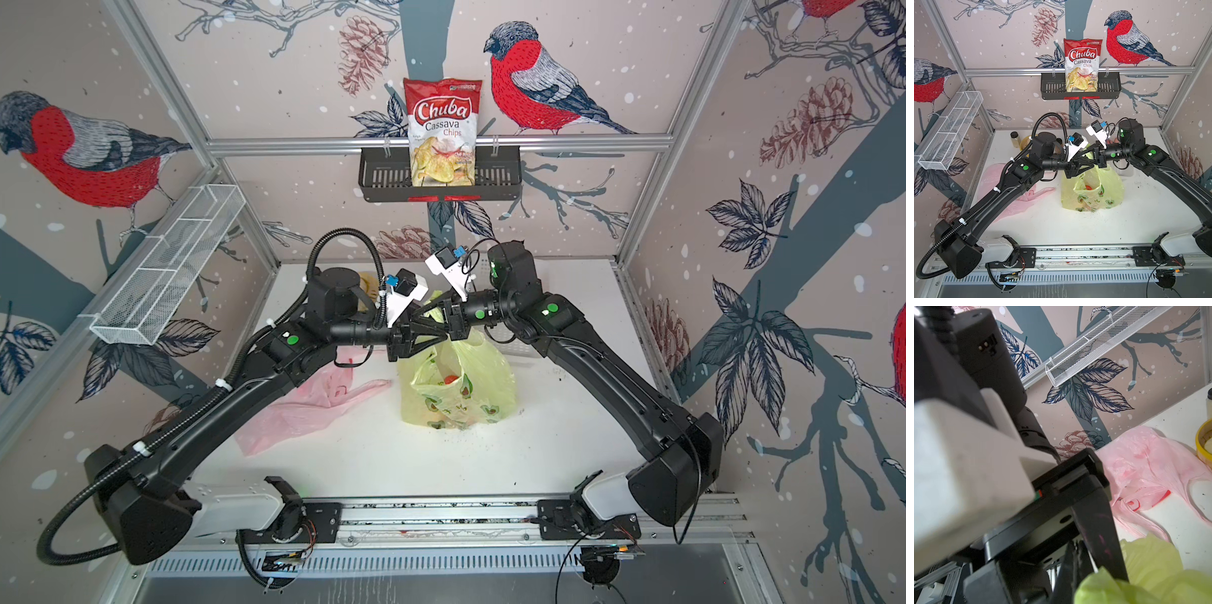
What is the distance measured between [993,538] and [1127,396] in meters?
0.692

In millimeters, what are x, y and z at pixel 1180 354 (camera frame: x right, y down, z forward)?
(439, -348, 588)

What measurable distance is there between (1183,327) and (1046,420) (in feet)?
1.873

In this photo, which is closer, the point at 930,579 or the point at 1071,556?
the point at 1071,556

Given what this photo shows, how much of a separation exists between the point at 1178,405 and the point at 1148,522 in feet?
1.480

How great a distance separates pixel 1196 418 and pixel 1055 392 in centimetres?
49.8

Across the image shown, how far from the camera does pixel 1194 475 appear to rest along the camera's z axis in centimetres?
41.0

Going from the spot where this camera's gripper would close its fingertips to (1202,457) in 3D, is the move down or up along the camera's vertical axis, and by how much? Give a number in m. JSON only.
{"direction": "up", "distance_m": 0.045}

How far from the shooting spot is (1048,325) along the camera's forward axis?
0.516 metres

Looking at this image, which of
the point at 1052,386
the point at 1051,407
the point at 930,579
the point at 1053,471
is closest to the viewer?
the point at 1053,471

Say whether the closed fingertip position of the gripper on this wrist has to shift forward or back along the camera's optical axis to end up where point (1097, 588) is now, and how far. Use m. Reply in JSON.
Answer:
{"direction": "back", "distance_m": 0.030}

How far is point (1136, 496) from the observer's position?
462 mm

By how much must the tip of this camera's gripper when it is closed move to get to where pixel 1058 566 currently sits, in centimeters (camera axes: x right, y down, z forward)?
(-2.0, 25.0, 39.4)

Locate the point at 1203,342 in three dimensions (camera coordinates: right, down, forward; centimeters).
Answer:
(50.9, -38.1, 56.7)

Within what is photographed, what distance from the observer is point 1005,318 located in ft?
1.651

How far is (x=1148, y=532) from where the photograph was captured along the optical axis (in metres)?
0.402

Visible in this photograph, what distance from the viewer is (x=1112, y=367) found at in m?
0.597

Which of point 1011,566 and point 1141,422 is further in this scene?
point 1141,422

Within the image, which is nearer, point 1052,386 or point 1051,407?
point 1052,386

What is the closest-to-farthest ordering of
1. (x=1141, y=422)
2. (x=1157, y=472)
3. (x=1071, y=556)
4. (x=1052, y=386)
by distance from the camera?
(x=1071, y=556), (x=1157, y=472), (x=1052, y=386), (x=1141, y=422)

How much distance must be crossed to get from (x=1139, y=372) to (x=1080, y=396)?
237 millimetres

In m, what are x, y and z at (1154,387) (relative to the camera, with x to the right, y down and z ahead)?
(0.370, -0.256, 0.648)

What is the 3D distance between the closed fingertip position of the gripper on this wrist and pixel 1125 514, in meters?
0.403

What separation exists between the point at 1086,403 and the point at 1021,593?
64.1cm

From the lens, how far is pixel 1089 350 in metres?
0.506

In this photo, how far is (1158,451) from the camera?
51.1 cm

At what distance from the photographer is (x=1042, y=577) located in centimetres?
12.2
